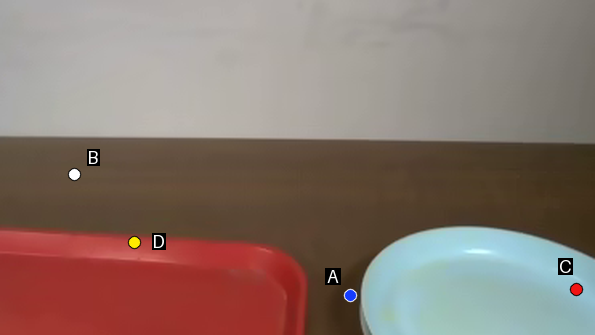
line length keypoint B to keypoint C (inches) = 19
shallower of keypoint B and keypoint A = keypoint A
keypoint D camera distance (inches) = 16
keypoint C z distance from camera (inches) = 14
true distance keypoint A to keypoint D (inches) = 7
